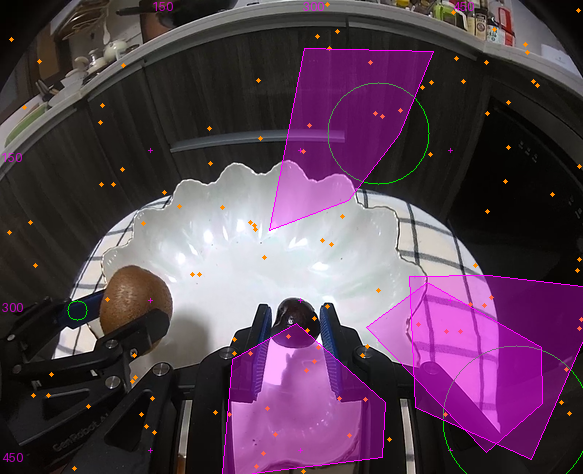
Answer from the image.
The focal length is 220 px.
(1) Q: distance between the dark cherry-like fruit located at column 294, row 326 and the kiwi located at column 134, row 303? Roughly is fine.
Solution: approximately 10 centimeters
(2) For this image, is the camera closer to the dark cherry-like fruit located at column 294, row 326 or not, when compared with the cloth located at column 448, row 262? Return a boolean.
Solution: true
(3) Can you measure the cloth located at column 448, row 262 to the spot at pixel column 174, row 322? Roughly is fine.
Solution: approximately 31 centimeters
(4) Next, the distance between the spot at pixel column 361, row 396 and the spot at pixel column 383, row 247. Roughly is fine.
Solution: approximately 14 centimeters
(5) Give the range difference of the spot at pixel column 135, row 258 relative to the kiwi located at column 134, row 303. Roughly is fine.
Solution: approximately 9 centimeters
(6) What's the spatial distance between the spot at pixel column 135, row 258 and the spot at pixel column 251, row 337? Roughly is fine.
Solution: approximately 20 centimeters
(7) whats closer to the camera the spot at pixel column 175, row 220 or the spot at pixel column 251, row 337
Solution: the spot at pixel column 251, row 337
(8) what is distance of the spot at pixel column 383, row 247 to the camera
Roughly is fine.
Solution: approximately 18 centimeters
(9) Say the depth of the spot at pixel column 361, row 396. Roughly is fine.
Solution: approximately 6 centimeters
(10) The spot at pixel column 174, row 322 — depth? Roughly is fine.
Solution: approximately 20 centimeters
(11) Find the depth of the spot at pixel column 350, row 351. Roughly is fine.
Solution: approximately 8 centimeters
